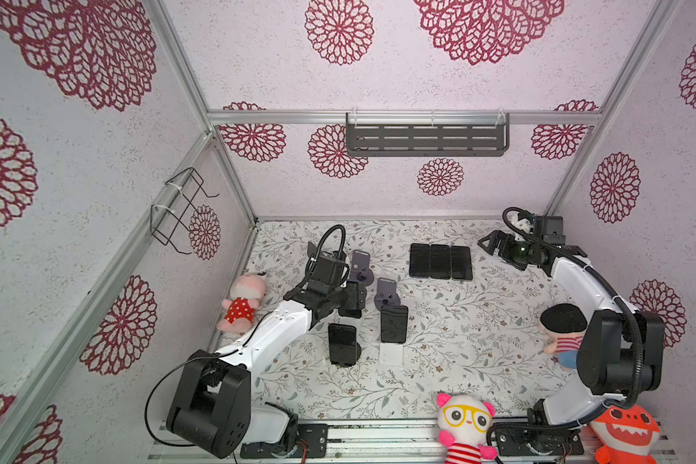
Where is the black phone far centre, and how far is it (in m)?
(420, 255), 1.130 m
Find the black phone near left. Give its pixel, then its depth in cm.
(343, 348), 97.3 cm
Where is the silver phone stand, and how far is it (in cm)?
(356, 322), 94.7 cm
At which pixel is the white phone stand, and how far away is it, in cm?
(390, 354), 89.2 cm
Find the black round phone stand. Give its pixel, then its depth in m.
(358, 351), 0.901 m
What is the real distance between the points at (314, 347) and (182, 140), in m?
0.686
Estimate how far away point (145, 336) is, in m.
0.737
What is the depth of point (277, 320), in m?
0.547
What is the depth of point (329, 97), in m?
0.917
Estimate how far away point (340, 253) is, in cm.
78.4
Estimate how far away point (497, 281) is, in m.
1.058
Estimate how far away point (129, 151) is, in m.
0.683
